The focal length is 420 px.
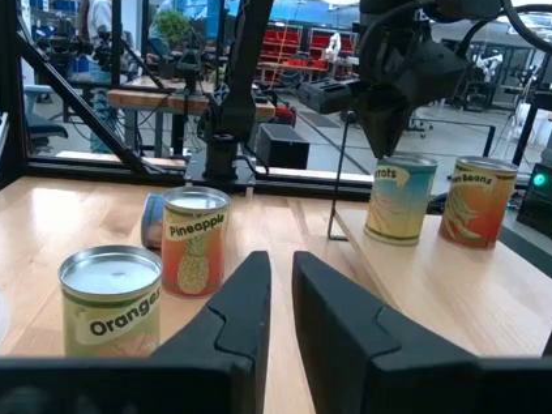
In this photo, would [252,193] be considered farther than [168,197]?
Yes

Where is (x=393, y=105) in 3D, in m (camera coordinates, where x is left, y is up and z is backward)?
(-0.118, 0.104, -0.439)

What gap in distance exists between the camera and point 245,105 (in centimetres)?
69.6

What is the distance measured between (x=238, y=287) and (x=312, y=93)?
368 mm

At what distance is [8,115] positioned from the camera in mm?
681

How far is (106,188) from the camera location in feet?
2.298

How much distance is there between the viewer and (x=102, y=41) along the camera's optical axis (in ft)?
6.982

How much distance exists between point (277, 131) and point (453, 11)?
2252 millimetres

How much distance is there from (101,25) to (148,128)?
611 millimetres

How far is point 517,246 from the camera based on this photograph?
296.4 cm

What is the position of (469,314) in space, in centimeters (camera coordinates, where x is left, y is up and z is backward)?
(-16.8, -9.4, -38.0)

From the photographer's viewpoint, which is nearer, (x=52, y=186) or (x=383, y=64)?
(x=383, y=64)

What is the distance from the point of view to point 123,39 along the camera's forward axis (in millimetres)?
2020

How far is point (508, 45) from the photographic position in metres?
4.503

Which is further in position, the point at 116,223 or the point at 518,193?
the point at 518,193

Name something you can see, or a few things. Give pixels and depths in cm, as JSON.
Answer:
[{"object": "yellow-and-blue can", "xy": [399, 204], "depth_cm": 48.9}]

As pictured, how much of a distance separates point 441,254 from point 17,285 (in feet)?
1.506

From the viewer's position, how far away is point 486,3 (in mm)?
340
